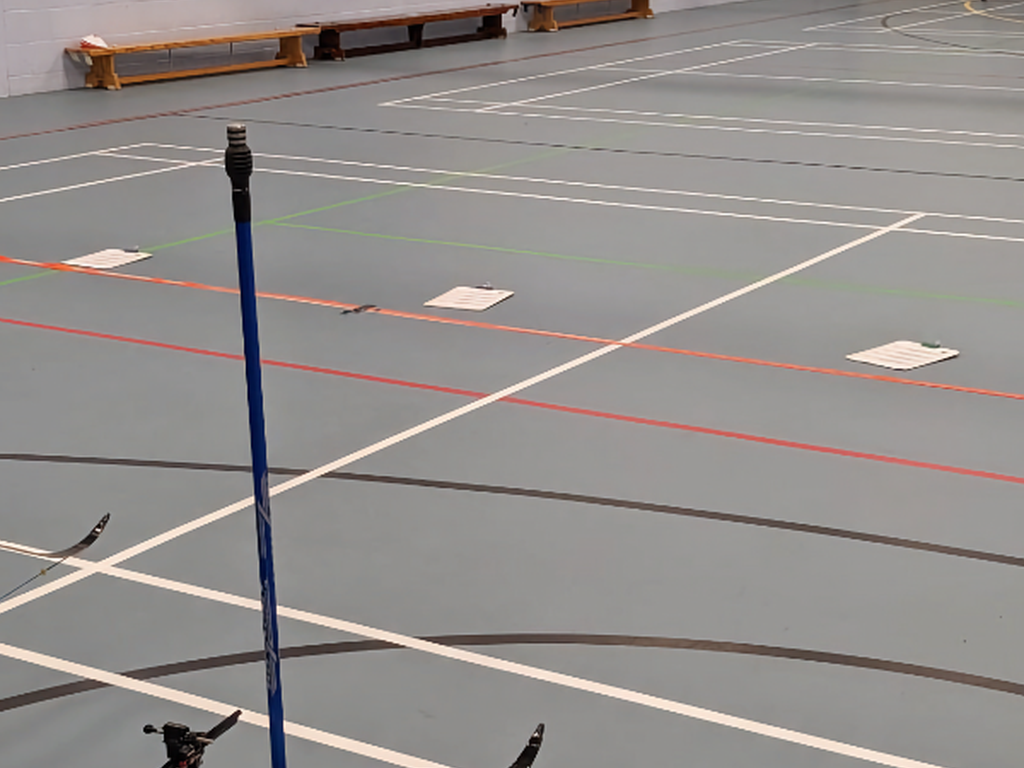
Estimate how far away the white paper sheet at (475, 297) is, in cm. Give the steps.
Edge pixels: (425, 302), (513, 294)
True span ≈ 31.2 cm
Span in the image = √((513 − 425)² + (302 − 294)²) = 88 px
Focal length ≈ 1770 px
Depth = focal length × true span / span in the image = 1770 × 31.2 / 88 = 627.5 cm
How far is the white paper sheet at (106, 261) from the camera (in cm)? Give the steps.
Edge pixels: (64, 264), (148, 255)
True span ≈ 32.1 cm
Span in the image = √((148 − 64)² + (264 − 255)²) = 84 px
Depth = focal length × true span / span in the image = 1770 × 32.1 / 84 = 676.4 cm
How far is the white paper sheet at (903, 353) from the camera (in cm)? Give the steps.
Edge pixels: (850, 355), (957, 355)
True span ≈ 34.2 cm
Span in the image = 957 − 850 = 107 px
Depth = focal length × true span / span in the image = 1770 × 34.2 / 107 = 565.7 cm
